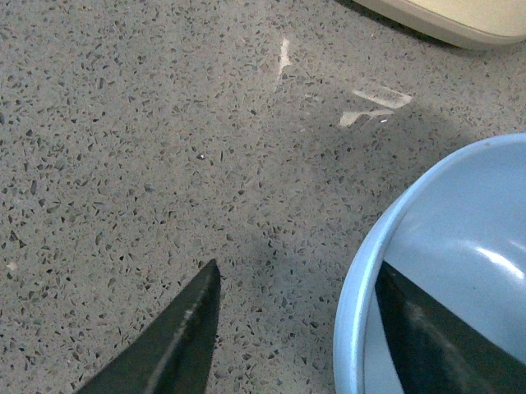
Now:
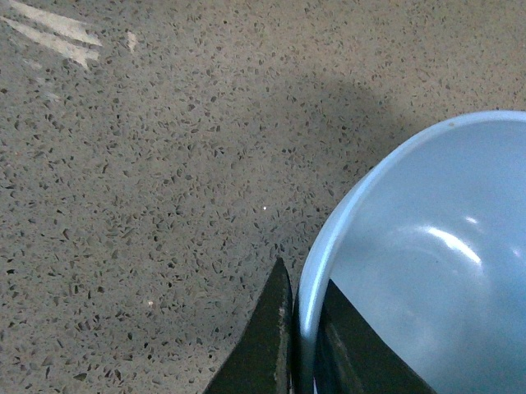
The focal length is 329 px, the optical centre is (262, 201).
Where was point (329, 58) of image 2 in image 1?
out of view
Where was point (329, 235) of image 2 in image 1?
moved
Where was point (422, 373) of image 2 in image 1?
out of view
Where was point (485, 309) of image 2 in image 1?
out of view
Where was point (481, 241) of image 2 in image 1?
out of view
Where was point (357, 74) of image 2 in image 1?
out of view
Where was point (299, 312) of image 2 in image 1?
on the gripper
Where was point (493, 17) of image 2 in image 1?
out of view
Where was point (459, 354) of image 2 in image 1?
out of view
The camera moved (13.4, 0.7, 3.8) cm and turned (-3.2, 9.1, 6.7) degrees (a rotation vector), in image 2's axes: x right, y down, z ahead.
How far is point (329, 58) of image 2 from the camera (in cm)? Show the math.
Same point in image 1: out of view, so can't triangulate
Depth ≈ 17.4 cm
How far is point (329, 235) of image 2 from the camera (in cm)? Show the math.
Same point in image 1: it moved, so can't triangulate
Depth ≈ 7.6 cm
